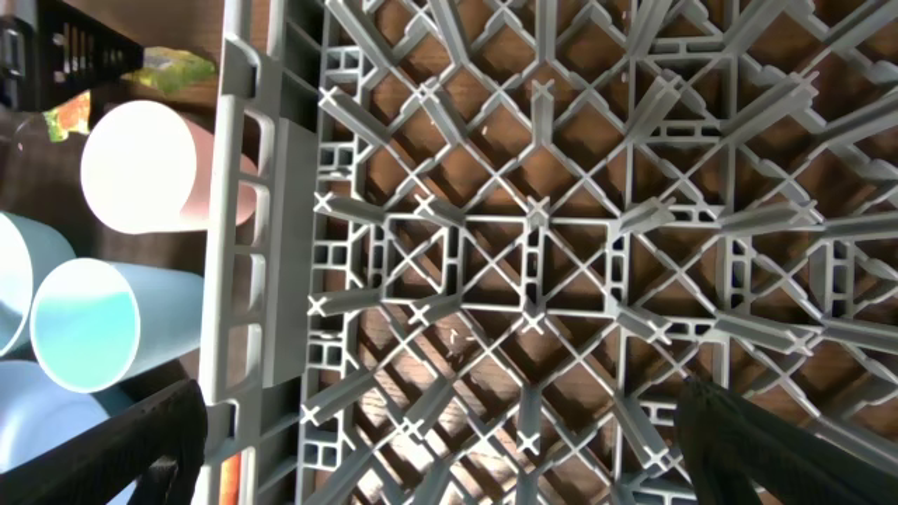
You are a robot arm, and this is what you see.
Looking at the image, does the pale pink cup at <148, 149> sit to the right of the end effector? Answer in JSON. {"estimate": false}
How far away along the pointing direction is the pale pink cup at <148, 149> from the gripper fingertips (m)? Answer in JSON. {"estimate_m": 0.186}
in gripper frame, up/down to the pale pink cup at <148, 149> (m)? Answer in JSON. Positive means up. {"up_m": 0.016}
